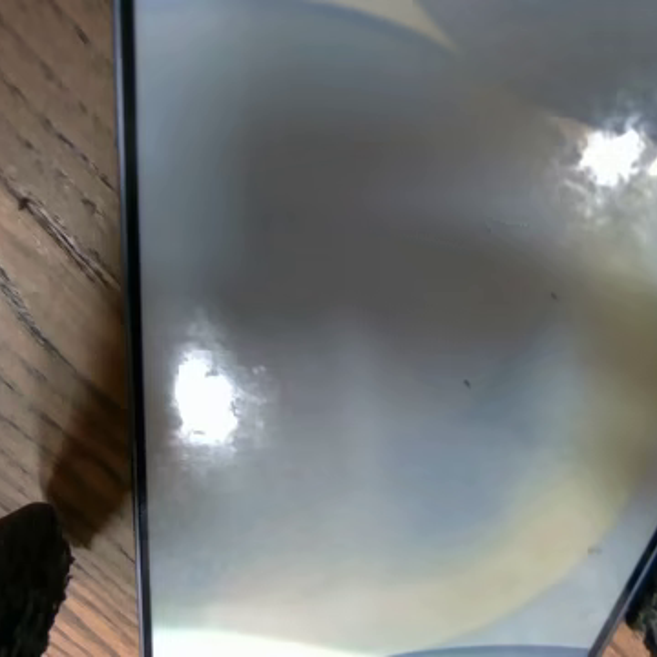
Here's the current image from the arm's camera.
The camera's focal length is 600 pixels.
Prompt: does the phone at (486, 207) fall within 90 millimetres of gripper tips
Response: Yes

